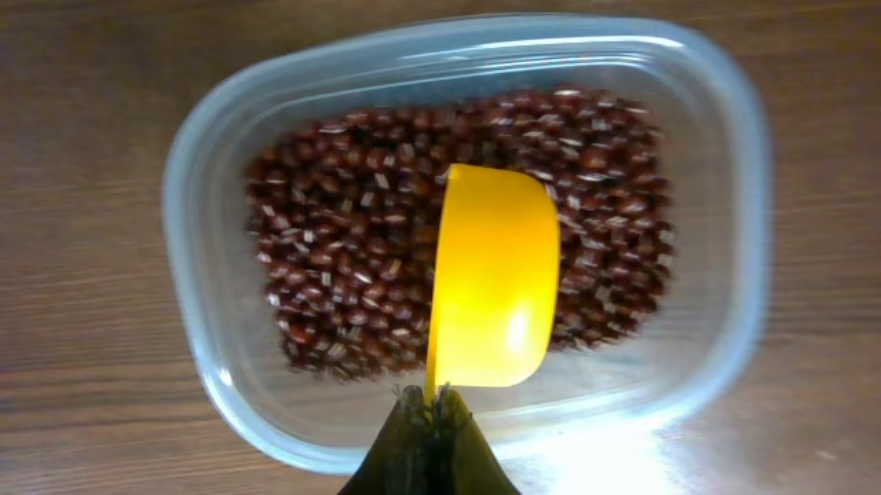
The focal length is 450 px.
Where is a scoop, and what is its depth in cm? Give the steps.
Pixel: (497, 267)
Endpoints: (435, 281), (555, 293)
Size in pixels = sqrt((555 - 435)^2 + (293 - 281)^2) = 121 px
True size: about 3.0 cm
Depth = focal length * true size / size in pixels = 450 * 3.0 / 121 = 11.2 cm
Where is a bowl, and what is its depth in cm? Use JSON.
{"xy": [640, 382], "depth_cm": 20.8}
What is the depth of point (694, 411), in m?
0.213
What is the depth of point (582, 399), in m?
0.208
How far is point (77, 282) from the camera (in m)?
0.186
